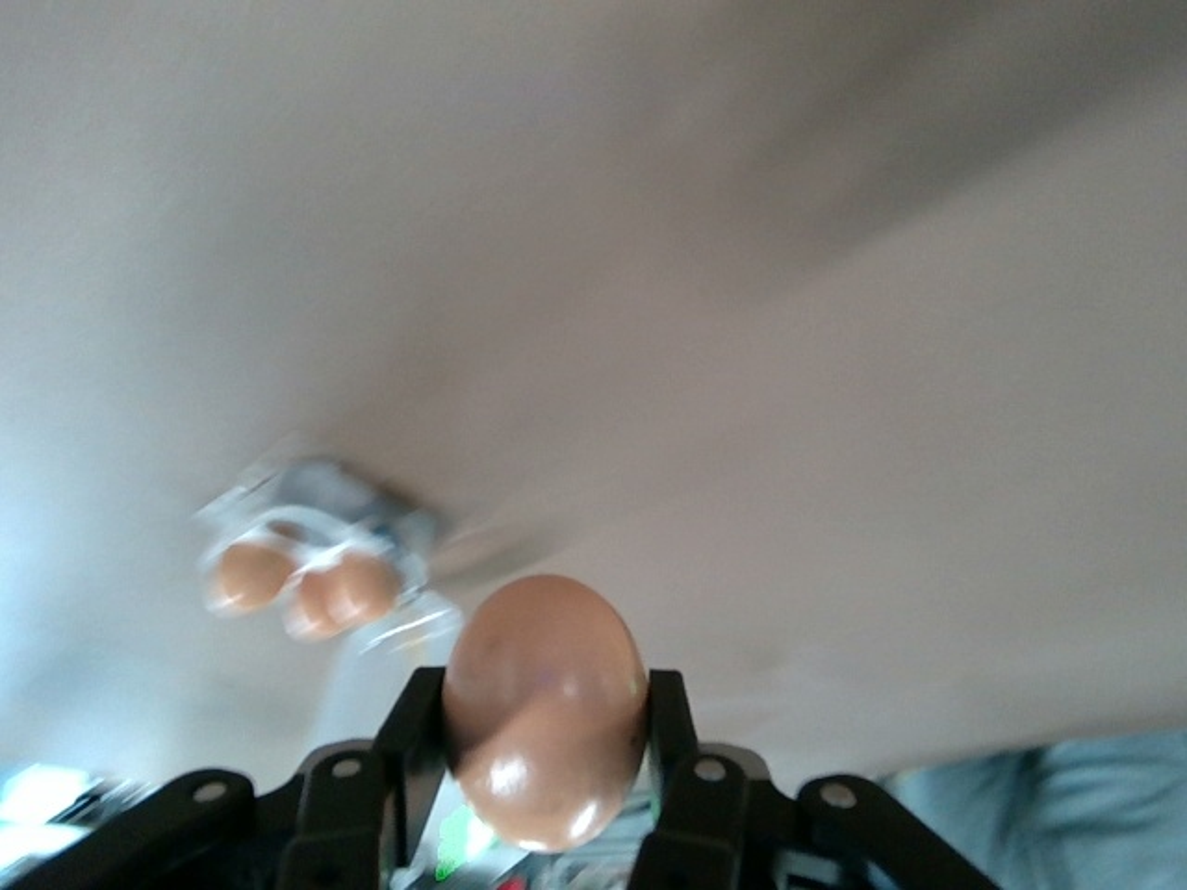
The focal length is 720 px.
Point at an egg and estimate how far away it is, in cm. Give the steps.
Position in the image: (544, 711)
Endpoints: (535, 847), (551, 575)
Apparent size = sqrt((551 - 535)**2 + (847 - 575)**2) = 272 px
Physical size ~ 5.2 cm
Distance from the camera = focal length * physical size / apparent size = 720 * 5.2 / 272 = 13.8 cm
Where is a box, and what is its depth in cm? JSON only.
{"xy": [316, 555], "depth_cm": 41.0}
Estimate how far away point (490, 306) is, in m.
0.286
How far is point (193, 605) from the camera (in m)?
0.556
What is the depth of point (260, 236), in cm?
26.6
